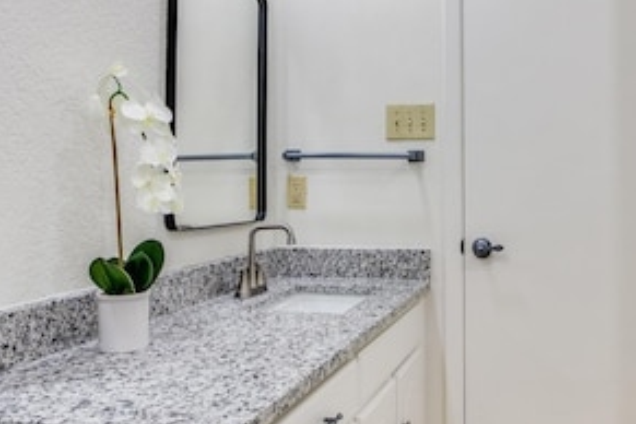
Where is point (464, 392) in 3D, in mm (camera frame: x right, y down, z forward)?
(504, 608, 2331)

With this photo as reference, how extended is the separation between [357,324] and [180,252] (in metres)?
0.56

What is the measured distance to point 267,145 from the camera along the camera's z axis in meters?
2.46

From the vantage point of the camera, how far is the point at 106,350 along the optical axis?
1.49 metres

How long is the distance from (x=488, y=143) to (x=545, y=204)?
0.28 m

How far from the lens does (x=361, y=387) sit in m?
1.67

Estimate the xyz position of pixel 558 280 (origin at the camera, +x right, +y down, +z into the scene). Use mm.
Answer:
(797, 229, 2194)

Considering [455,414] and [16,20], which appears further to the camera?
[455,414]

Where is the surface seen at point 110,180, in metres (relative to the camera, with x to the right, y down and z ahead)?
(-0.46, -0.08, 1.65)

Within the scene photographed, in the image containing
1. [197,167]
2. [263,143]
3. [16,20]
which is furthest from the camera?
[263,143]

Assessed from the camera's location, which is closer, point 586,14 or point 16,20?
point 16,20

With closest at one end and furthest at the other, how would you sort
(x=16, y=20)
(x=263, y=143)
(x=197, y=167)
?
(x=16, y=20), (x=197, y=167), (x=263, y=143)

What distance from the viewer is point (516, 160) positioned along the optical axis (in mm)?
2209

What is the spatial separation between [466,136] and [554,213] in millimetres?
389

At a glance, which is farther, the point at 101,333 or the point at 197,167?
the point at 197,167

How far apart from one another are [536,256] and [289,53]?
113cm

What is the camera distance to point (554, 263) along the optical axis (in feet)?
7.20

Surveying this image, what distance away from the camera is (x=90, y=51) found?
1588 millimetres

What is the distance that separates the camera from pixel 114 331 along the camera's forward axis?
149 cm

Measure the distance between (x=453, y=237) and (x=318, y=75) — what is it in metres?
0.75

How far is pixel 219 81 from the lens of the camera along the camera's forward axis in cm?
211

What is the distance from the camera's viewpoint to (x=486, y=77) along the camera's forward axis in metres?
2.23

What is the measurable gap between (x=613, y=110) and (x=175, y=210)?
4.58ft
